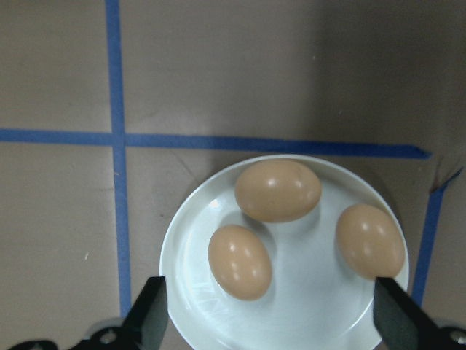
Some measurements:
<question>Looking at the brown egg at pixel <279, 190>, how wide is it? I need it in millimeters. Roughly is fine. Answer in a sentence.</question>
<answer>A grasp on the brown egg at pixel <279, 190> requires a jaw opening of about 58 millimetres.</answer>
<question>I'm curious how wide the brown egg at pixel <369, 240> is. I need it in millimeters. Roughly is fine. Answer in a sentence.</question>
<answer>To grasp the brown egg at pixel <369, 240>, the gripper must open about 44 millimetres.</answer>
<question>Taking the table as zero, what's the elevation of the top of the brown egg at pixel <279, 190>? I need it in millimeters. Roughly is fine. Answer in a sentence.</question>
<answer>Measured up from the table, the highest point of the brown egg at pixel <279, 190> is at 33 millimetres.</answer>
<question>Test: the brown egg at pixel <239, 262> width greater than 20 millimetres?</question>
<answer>Yep</answer>
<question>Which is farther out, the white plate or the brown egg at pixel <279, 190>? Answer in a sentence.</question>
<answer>For the white plate versus the brown egg at pixel <279, 190>, the deeper object is the white plate.</answer>
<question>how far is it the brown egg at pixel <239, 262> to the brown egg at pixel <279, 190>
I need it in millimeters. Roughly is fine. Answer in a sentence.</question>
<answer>Going straight from the brown egg at pixel <239, 262> to the brown egg at pixel <279, 190> covers 56 millimetres.</answer>
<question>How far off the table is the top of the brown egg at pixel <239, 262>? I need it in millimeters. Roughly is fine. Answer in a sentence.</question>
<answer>The top of the brown egg at pixel <239, 262> is 39 millimetres above the table.</answer>
